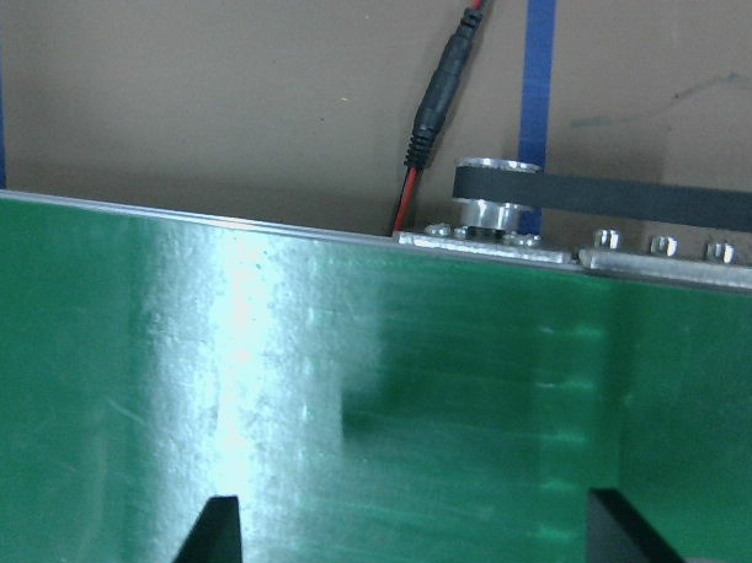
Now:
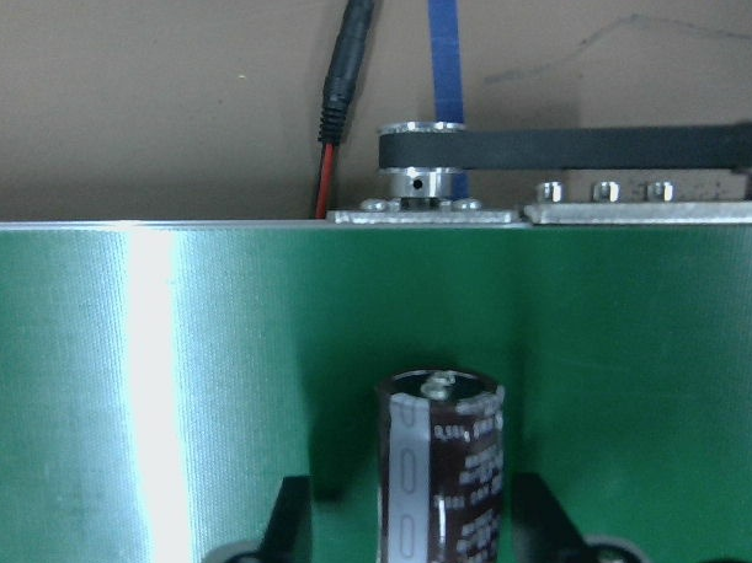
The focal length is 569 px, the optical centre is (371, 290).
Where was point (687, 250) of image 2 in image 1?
[737, 313]
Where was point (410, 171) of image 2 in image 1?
[480, 203]
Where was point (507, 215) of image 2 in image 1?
[559, 256]
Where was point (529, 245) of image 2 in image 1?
[577, 287]
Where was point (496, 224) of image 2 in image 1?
[548, 263]
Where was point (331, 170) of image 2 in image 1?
[412, 191]
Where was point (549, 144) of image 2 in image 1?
[613, 194]
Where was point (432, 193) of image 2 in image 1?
[499, 226]
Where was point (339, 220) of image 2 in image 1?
[402, 241]
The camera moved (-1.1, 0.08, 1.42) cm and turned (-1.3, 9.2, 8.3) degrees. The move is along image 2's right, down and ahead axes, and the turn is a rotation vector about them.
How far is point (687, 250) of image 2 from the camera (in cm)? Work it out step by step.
Match in image 1: (737, 313)
Lens distortion: small
Corrected for the turn = (737, 313) rotated by (1.3, -9.2, -8.3) degrees = (618, 256)
Disparity in x = 618 - 687 = -69 px
Pixels from centre = 618 - 371 = 247 px
Depth = (focal length × move right - pixels from centre × move ahead) / disparity = (569 × (-1.1) - 247 × 1.42) / (-69) = (-625.9 - 350.74) / (-69) = -976.64 / (-69) = 14.2 cm
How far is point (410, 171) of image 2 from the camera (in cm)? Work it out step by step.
Match in image 1: (480, 203)
Lens distortion: small
Corrected for the turn = (480, 203) rotated by (1.3, -9.2, -8.3) degrees = (374, 183)
Disparity in x = 374 - 410 = -36 px
Pixels from centre = 374 - 371 = 3 px
Depth = (focal length × move right - pixels from centre × move ahead) / disparity = (569 × (-1.1) - 3 × 1.42) / (-36) = (-625.9 - 4.26) / (-36) = -630.16 / (-36) = 17.5 cm
